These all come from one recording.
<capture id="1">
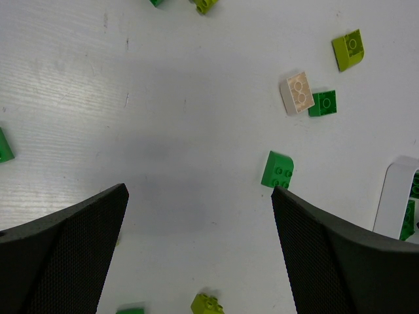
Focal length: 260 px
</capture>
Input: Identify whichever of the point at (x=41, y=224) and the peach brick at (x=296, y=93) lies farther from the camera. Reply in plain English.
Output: Of the point at (x=41, y=224) and the peach brick at (x=296, y=93), the one farther from the camera is the peach brick at (x=296, y=93).
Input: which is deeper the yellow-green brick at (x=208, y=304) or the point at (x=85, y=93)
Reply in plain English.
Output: Comparing the yellow-green brick at (x=208, y=304) with the point at (x=85, y=93), the object at greater depth is the yellow-green brick at (x=208, y=304).
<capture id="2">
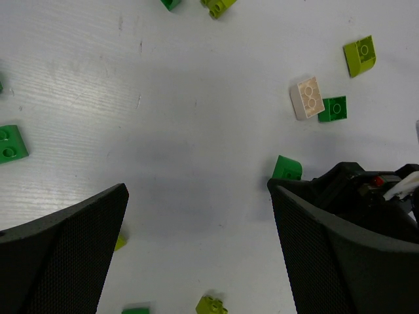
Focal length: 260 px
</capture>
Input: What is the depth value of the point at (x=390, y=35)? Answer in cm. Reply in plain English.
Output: From the look of it, the point at (x=390, y=35) is 38.8cm from the camera.
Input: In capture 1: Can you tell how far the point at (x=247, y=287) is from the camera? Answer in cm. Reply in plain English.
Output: Measured from the camera, the point at (x=247, y=287) is 36.2cm away.
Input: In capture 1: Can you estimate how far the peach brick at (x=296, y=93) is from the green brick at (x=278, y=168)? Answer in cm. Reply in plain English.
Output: The 3D distance between the green brick at (x=278, y=168) and the peach brick at (x=296, y=93) comes to 9.9cm.
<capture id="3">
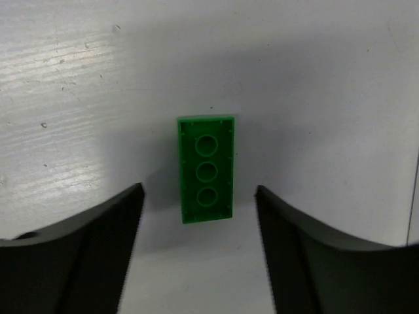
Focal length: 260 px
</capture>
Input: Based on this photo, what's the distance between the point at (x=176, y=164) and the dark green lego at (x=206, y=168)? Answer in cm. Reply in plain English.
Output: Going straight from the point at (x=176, y=164) to the dark green lego at (x=206, y=168) covers 1.9cm.
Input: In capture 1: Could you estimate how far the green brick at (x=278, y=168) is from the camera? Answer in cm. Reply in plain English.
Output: The distance from the camera to the green brick at (x=278, y=168) is 33.2cm.
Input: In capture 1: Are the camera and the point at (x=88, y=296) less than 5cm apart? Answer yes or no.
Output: no
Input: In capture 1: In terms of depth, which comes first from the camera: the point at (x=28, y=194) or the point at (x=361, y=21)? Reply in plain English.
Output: The nearer to the camera, of the point at (x=28, y=194) and the point at (x=361, y=21), is the point at (x=28, y=194).
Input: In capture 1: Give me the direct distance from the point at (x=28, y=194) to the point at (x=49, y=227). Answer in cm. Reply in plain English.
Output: The point at (x=49, y=227) lies at a distance from the point at (x=28, y=194) of about 20.9cm.
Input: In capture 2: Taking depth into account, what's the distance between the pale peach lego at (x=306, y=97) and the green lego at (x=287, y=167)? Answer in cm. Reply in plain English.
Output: A straight line from the pale peach lego at (x=306, y=97) to the green lego at (x=287, y=167) would be 9.3cm long.
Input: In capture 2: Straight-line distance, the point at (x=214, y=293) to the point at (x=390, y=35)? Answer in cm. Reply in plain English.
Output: The straight-line distance between the point at (x=214, y=293) and the point at (x=390, y=35) is 46.1cm.
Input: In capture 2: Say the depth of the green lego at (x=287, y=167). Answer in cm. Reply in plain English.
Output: In camera coordinates, the green lego at (x=287, y=167) has a depth of 33.2cm.
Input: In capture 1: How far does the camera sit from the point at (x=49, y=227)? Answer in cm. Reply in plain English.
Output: Seen from the camera, the point at (x=49, y=227) lies at a depth of 8.2cm.
